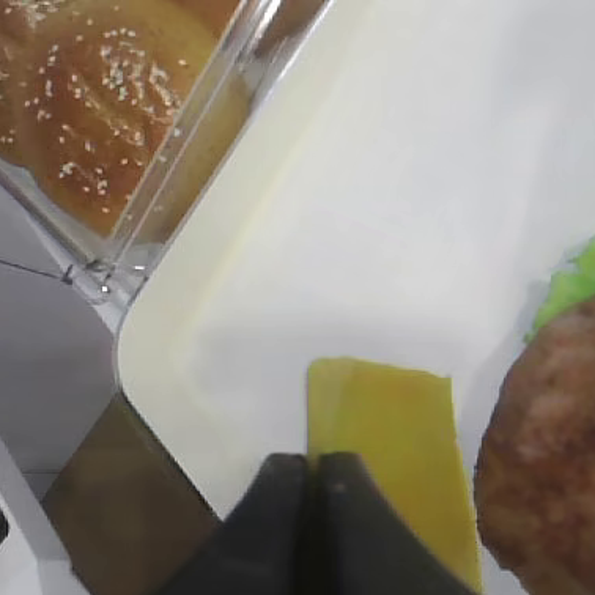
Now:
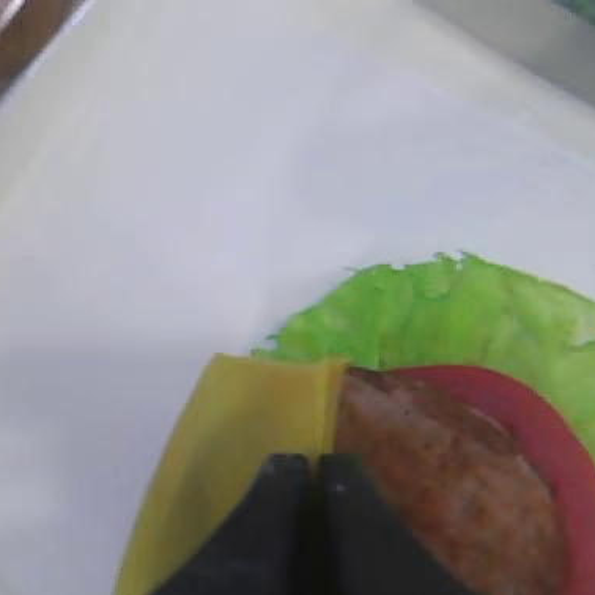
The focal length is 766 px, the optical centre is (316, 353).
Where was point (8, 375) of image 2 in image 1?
[303, 315]
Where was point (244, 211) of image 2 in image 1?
[525, 141]
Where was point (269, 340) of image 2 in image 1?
[570, 264]
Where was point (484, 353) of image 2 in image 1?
out of view
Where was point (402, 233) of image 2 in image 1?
out of view
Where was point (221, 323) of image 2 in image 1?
[506, 253]
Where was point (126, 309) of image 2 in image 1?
[410, 247]
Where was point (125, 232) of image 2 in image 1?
[403, 174]
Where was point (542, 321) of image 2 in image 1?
out of view
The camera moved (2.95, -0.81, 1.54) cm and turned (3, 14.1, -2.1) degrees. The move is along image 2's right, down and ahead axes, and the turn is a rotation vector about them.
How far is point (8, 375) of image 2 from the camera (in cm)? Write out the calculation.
Match in image 1: (303, 315)
Lens distortion: small
With the camera's turn undone = (303, 315) rotated by (-3, -14.1, 2.1) degrees = (111, 351)
Shift in x = 111 - 8 = 103 px
Pixels from centre = 111 - 316 = -205 px
Depth = (focal length × move right - pixels from centre × move ahead) / shift = (766 × 2.95 - (-205) × 1.54) / 103 = (2259.7 - (-315.7)) / 103 = 2575.4 / 103 = 25.0 cm
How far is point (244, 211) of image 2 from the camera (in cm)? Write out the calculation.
Match in image 1: (525, 141)
Lens distortion: small
With the camera's turn undone = (525, 141) rotated by (-3, -14.1, 2.1) degrees = (337, 195)
Shift in x = 337 - 244 = 93 px
Pixels from centre = 337 - 316 = 21 px
Depth = (focal length × move right - pixels from centre × move ahead) / shift = (766 × 2.95 - 21 × 1.54) / 93 = (2259.7 - 32.34) / 93 = 2227.36 / 93 = 24.0 cm
